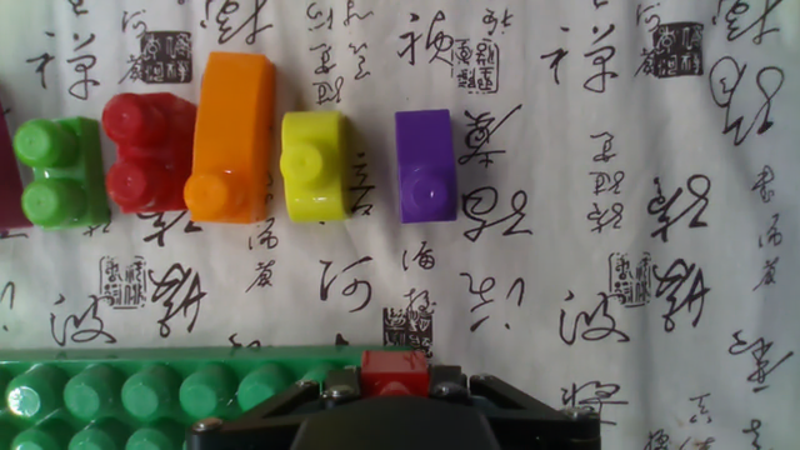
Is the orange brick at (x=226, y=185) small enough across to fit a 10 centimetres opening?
yes
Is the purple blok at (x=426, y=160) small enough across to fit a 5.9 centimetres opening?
yes
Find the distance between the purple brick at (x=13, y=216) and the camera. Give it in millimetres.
around 320 millimetres
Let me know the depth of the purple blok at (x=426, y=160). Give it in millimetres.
around 300 millimetres
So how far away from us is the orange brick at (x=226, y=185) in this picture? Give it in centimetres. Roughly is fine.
around 28 centimetres
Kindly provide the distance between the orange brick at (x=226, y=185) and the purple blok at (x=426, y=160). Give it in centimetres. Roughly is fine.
around 10 centimetres
